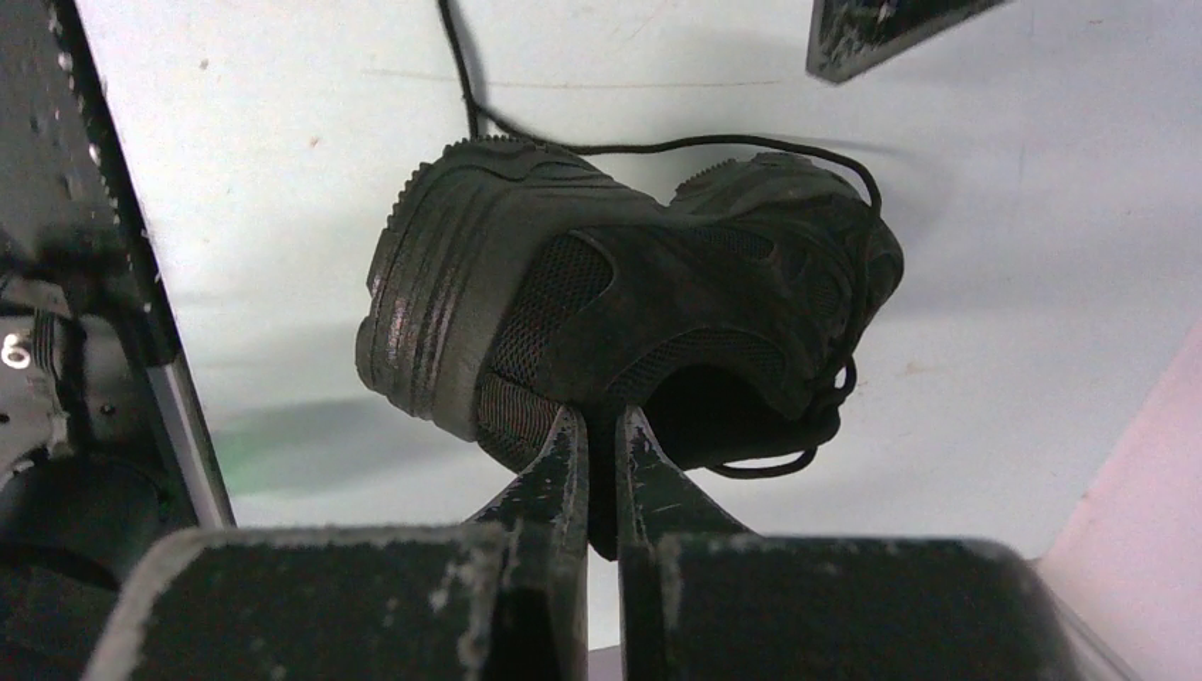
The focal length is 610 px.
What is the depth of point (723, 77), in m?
0.288
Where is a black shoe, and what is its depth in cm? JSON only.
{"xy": [564, 294], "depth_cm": 15.0}
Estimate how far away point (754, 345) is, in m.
0.179
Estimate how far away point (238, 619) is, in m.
0.031
